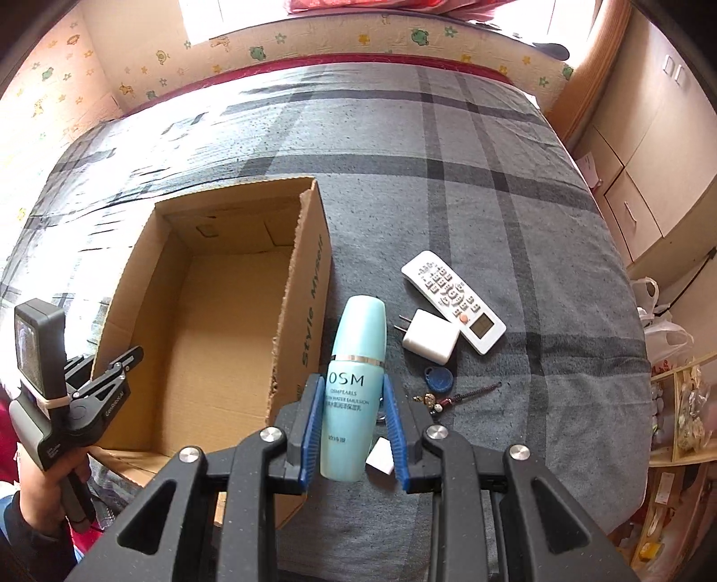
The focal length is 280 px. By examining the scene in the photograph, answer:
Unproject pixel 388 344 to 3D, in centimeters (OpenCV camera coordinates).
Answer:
(3.7, 3.5, 29.0)

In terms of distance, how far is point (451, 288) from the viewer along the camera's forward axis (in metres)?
0.295

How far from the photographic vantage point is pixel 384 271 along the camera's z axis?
0.323 m

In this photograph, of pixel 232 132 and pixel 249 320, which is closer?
pixel 249 320

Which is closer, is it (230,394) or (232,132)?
(230,394)

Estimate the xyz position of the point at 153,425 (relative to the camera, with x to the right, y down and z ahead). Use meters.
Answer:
(-0.253, 0.145, 0.259)

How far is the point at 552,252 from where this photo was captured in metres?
0.322

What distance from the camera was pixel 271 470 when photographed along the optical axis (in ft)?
0.223

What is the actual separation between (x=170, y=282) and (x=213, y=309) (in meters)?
0.075

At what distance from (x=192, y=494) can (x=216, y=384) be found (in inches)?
10.11

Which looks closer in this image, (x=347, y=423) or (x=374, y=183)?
(x=347, y=423)

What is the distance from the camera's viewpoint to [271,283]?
0.325 metres

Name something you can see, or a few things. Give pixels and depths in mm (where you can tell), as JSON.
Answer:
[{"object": "cluttered shelf", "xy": [681, 412]}, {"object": "grey plaid bedspread", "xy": [516, 215], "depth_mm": 352}, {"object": "open cardboard box", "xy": [309, 296], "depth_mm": 235}, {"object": "white charger plug", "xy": [430, 336], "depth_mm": 270}, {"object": "white remote", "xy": [453, 300], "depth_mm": 290}, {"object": "light blue OSM lotion bottle", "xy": [356, 381], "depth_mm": 113}]

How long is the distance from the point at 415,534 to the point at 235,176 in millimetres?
577

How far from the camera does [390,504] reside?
220mm

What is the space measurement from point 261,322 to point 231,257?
0.113 meters

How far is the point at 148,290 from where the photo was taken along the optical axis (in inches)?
10.21

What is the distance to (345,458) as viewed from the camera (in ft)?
0.346
